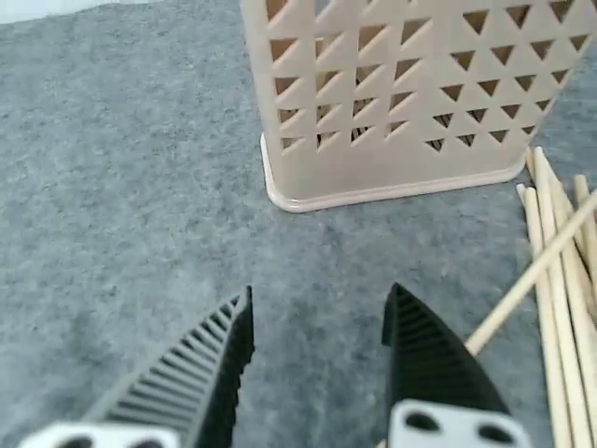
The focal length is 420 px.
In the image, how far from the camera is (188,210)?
0.234 metres

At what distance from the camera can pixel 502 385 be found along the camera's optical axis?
0.564 ft

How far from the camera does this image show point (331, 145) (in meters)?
0.193

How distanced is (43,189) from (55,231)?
36mm

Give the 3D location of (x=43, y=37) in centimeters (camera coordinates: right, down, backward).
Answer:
(-20.6, -15.2, -34.1)

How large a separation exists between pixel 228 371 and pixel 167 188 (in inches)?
6.69

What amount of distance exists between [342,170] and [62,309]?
0.502 feet

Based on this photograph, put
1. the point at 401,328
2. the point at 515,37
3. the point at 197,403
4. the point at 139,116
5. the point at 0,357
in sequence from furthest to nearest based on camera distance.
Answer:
the point at 139,116 → the point at 0,357 → the point at 515,37 → the point at 401,328 → the point at 197,403

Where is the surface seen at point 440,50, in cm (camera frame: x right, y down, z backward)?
(5.4, -6.6, -15.9)

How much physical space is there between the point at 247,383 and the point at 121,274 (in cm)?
8.7

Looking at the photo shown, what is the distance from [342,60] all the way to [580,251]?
0.147 meters

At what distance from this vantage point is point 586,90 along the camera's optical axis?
265 mm

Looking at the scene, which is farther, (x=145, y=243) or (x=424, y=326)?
(x=145, y=243)

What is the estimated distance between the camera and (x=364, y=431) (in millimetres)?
166

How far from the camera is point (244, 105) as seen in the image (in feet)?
0.916

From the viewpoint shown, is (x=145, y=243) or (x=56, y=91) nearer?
(x=145, y=243)

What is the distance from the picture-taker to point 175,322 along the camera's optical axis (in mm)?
197

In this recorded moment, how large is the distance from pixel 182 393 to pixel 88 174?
0.211 m

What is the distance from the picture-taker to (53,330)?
0.199 metres

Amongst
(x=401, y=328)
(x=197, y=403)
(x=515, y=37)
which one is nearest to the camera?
(x=197, y=403)

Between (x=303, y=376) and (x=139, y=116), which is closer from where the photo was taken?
(x=303, y=376)

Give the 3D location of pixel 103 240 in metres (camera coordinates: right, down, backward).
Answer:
(-0.104, 0.008, -0.227)

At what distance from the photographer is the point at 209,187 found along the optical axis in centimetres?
24.2
